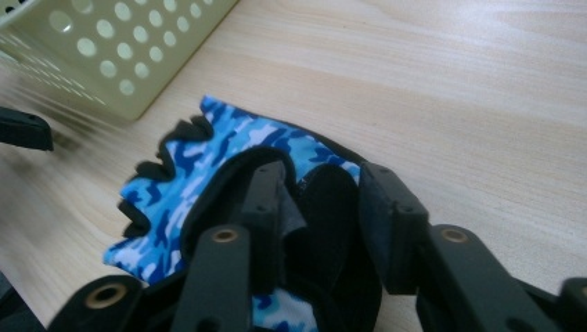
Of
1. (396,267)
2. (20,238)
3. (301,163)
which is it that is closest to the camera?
(396,267)

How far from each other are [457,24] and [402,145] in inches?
3.44

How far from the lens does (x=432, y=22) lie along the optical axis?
0.581 ft

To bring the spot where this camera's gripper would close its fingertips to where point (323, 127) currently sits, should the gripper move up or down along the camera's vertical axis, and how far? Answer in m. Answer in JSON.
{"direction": "up", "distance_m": 0.027}

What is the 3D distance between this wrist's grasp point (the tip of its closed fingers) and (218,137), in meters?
0.062

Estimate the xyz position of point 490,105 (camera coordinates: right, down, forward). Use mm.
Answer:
(94, -29, 142)

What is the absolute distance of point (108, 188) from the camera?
7.25 inches

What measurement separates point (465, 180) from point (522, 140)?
0.031 meters

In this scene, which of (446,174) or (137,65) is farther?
(137,65)

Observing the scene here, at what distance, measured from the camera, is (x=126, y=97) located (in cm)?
19.1

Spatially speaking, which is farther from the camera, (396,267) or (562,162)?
(562,162)

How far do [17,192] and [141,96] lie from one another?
111 millimetres

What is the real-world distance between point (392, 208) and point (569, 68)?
0.453 ft

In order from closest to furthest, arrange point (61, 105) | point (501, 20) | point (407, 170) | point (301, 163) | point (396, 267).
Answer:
point (396, 267), point (301, 163), point (407, 170), point (501, 20), point (61, 105)

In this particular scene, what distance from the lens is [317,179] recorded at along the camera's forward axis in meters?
0.098

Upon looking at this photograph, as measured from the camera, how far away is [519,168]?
4.93 inches

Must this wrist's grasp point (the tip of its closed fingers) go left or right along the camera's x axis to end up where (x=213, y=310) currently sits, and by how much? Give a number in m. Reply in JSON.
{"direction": "left", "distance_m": 0.022}

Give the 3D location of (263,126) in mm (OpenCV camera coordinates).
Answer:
(-14, -19, 149)

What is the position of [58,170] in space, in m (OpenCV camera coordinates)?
(-0.161, 0.004, 0.206)

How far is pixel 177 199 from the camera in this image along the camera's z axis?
141mm

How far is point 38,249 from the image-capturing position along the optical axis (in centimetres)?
17.7

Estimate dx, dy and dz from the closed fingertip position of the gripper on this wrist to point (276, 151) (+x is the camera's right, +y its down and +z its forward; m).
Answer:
(-0.015, -0.012, 0.008)

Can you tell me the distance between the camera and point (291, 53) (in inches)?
7.77

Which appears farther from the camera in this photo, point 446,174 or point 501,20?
point 501,20

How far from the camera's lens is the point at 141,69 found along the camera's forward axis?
19.2cm

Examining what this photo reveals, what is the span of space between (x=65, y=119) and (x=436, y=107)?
0.860 feet

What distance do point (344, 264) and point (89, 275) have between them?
144 millimetres
